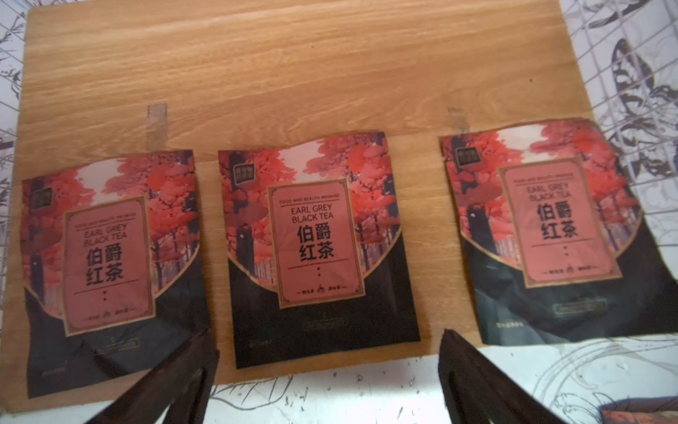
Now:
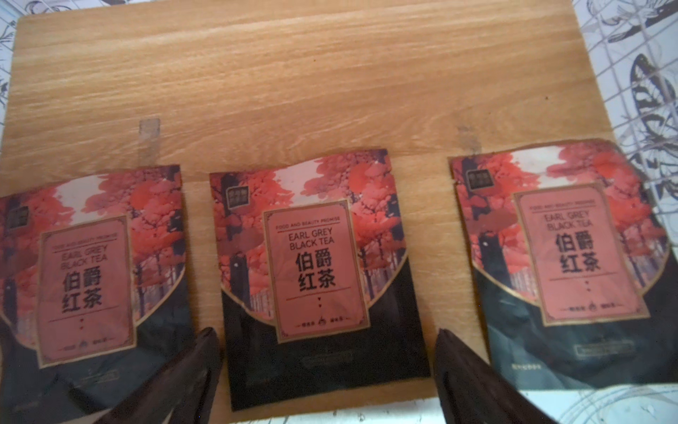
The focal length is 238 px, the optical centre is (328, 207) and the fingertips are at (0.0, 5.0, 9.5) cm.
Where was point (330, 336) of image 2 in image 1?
[328, 303]
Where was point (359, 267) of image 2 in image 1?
[356, 241]
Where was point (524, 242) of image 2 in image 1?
[508, 212]
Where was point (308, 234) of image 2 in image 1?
[309, 209]
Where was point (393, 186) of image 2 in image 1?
[389, 166]
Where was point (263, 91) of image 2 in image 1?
[264, 76]
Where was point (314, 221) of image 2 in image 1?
[315, 197]
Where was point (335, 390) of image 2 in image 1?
[333, 351]
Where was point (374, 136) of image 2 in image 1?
[369, 118]
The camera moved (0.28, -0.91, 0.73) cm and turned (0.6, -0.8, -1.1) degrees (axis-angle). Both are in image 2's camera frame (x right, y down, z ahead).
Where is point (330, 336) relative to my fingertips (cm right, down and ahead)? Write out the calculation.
Same point in image 1: (328, 303)
Lens distortion: small
With the camera's turn undone = (328, 303) rotated by (-0.6, 0.8, 1.1) degrees = (329, 306)
Parallax in y = 306 − 336 = -30 px
Pixels from centre = 306 − 207 = 99 px
Depth = (focal length × move down − pixels from centre × move ahead) ÷ parallax = (238 × (-0.91) − 99 × 0.73) ÷ (-30) = (-216.58 − 72.27) ÷ (-30) = -288.85 ÷ (-30) = 9.6 cm
Right of the camera ≈ 0.1 cm
Down from the camera ≈ 4.9 cm
Offset = (right, down, depth) − fingertips = (0.1, 4.9, 9.6) − (0.0, 5.0, 9.5) = (0.1, -0.1, 0.1) cm
Between the fingers? yes
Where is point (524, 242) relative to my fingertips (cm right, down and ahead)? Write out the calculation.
Same point in image 1: (508, 212)
Lens distortion: small
With the camera's turn undone = (508, 212) rotated by (-0.6, 0.8, 1.1) degrees = (513, 218)
Parallax in y = 218 − 242 = -24 px
Pixels from centre = 218 − 207 = 11 px
Depth = (focal length × move down − pixels from centre × move ahead) ÷ parallax = (238 × (-0.91) − 11 × 0.73) ÷ (-24) = (-216.58 − 8.03) ÷ (-24) = -224.61 ÷ (-24) = 9.4 cm
Right of the camera = (x − centre x) × depth ÷ focal length = (524 − 328) × 9.4 ÷ 238 = 7.7 cm
Down from the camera = (y − centre y) × depth ÷ focal length = (242 − 207) × 9.4 ÷ 238 = 1.4 cm
Offset = (right, down, depth) − fingertips = (7.7, 1.4, 9.4) − (0.0, 5.0, 9.5) = (7.7, -3.6, -0.1) cm
Between the fingers? no
